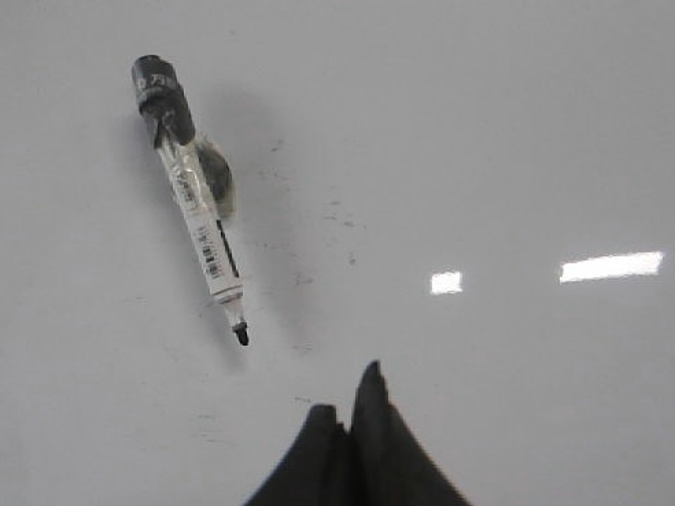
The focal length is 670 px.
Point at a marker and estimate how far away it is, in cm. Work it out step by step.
Location: (200, 185)
Opposite edges: (151, 55), (242, 290)
Size in the image = sqrt((242 - 151)^2 + (290 - 55)^2) = 252 px
True size ≈ 11.4 cm
Distance from the camera = focal length * true size / size in the image = 670 * 11.4 / 252 = 30.3 cm
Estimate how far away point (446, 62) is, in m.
0.33
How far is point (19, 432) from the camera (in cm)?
33.1
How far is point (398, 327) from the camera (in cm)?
32.4
